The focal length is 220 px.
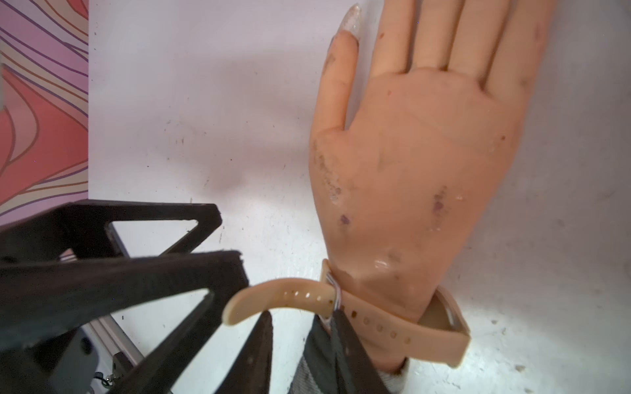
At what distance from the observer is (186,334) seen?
7.6cm

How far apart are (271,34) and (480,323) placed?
221mm

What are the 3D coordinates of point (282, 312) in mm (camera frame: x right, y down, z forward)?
(-19, 88, 181)

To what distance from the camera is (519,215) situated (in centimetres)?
10.2

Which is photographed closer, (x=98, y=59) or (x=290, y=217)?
(x=290, y=217)

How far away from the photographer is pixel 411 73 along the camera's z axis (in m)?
0.102

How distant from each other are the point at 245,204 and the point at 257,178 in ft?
0.084

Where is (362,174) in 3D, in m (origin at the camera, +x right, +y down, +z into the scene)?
(0.027, -0.010, 0.105)

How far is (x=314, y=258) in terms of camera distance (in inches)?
6.40

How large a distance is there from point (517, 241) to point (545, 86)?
6.5 centimetres

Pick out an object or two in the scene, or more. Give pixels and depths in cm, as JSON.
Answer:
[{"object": "buckle", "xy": [332, 296], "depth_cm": 9.6}]

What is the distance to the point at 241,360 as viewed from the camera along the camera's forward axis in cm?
6.7

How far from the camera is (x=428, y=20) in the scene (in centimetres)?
9.9

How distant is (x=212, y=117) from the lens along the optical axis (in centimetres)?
21.3

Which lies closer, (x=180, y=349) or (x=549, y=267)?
(x=180, y=349)

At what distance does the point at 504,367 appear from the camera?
0.109 meters

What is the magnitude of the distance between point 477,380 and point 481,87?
135 millimetres
